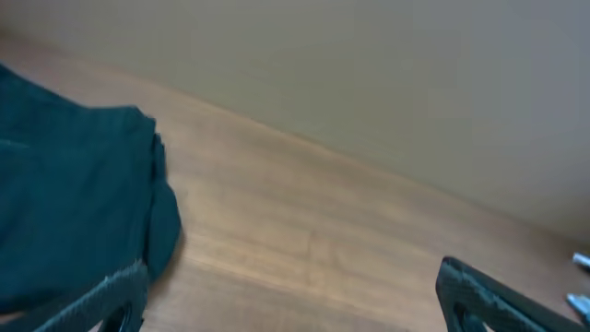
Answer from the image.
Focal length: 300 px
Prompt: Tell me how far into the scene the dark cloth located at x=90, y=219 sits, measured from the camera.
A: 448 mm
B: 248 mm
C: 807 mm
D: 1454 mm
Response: B: 248 mm

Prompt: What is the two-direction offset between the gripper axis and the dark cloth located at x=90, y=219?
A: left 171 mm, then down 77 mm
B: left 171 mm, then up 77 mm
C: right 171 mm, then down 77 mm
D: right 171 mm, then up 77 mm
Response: A: left 171 mm, then down 77 mm

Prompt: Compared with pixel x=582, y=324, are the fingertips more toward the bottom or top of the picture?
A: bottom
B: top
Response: B: top

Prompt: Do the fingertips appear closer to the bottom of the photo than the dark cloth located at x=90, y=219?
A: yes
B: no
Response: A: yes

